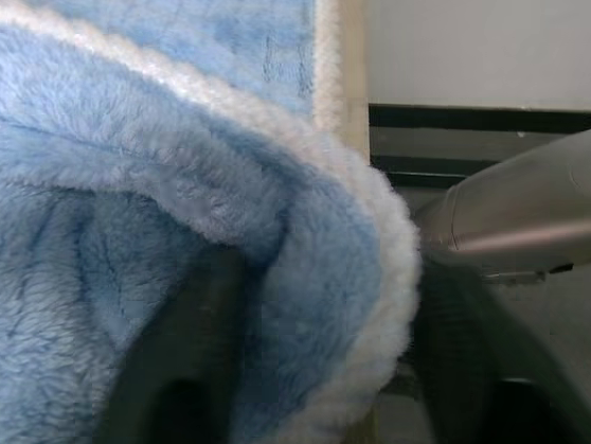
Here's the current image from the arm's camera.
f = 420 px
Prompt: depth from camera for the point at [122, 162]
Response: 8.4 cm.

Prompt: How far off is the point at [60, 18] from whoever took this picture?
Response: 8.1 cm.

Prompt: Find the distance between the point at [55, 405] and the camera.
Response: 7.1 cm.

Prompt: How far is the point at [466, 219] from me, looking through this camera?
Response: 39.2 cm.

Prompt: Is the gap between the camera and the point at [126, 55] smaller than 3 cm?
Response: Nope.

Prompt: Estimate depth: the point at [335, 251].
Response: 7.7 cm.

